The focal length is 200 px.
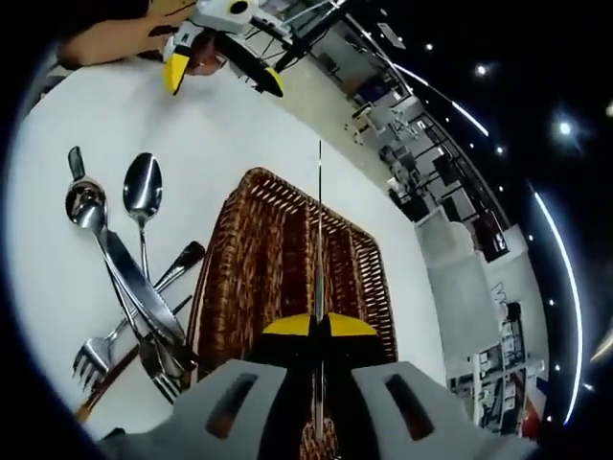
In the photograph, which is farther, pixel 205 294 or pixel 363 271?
pixel 363 271

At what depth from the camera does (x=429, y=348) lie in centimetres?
47.8

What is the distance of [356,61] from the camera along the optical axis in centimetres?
404.7

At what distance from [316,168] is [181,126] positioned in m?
0.284

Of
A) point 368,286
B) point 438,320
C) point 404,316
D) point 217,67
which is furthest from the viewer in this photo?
point 438,320

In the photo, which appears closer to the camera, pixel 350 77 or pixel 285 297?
pixel 285 297

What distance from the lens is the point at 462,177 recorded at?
13.512 feet

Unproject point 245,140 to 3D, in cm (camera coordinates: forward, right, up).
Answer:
(29.7, -11.7, 13.4)

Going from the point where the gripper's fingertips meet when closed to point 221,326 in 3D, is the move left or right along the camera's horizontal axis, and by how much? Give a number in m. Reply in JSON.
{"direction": "left", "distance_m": 0.075}

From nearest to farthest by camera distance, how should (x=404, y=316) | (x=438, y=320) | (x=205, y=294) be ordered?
(x=205, y=294) → (x=404, y=316) → (x=438, y=320)

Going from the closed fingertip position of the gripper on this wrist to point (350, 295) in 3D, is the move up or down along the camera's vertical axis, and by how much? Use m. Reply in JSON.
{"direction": "down", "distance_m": 0.041}

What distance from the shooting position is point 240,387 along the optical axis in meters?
0.047

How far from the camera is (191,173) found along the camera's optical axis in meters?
0.200

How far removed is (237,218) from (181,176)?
102 millimetres

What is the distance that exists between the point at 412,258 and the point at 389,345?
1.592ft

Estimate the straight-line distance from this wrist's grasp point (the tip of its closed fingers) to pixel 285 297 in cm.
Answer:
9.3

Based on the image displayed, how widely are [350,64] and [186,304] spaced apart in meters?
5.902

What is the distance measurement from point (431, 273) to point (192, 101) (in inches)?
40.95

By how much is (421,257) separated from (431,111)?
5.326 metres

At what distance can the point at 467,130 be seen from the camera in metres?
3.570

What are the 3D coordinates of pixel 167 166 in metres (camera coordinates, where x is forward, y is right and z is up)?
(0.177, -0.170, 0.064)

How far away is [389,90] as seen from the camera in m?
4.346

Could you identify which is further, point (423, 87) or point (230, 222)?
point (423, 87)

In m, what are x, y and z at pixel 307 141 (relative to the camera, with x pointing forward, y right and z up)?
(0.455, -0.022, 0.193)

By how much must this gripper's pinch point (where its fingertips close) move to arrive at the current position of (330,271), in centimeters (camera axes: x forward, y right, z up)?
(15.9, 0.8, -1.5)

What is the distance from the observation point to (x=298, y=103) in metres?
2.692

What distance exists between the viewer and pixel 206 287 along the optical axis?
154 mm
